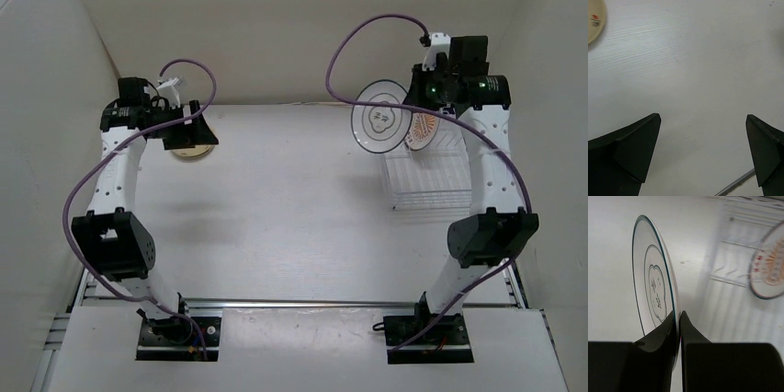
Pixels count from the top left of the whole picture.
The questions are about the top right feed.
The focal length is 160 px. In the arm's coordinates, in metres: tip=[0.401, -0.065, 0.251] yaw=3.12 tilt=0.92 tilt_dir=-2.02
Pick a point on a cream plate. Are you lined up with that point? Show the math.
Cream plate: pixel (588, 22)
Spot straight below the gripper: (656, 100)
Offset right in the picture ~ -0.117 m
Offset up in the picture ~ 0.145 m
Picture right, in the arm's axes = (cos(yaw), sin(yaw)) = (cos(3.12), sin(3.12)) = (-1.000, 0.022)
Picture up, in the arm's axes = (-sin(yaw), cos(yaw)) = (-0.022, -1.000)
Move = offset right * picture right + offset up * picture up = -0.117 * (-1.000, 0.022) + 0.145 * (-0.022, -1.000) = (0.114, -0.148) m
Goal = tip + move = (0.401, -0.065) + (0.114, -0.148) = (0.515, -0.213) m
Length of the move = sqrt(0.114**2 + (-0.148)**2) = 0.187 m
Lined up (within 0.02 m)? 0.187 >= 0.02, so no
